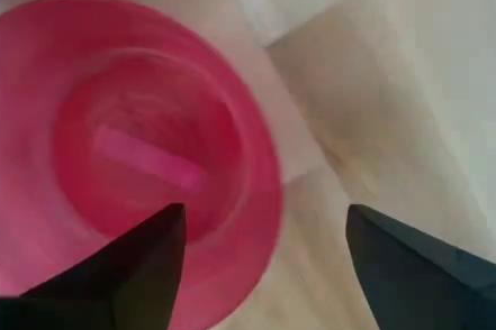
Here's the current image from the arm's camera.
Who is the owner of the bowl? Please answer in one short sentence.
The photo does not show who owns the bowl.
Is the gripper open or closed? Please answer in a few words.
It is open.
Is the red bowl @ (x=100, y=150) within a radius of 5 centimeters around the gripper fingertips?
no
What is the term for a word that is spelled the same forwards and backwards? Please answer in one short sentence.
Such a word is called a palindrome.
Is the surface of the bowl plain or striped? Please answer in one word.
Plain
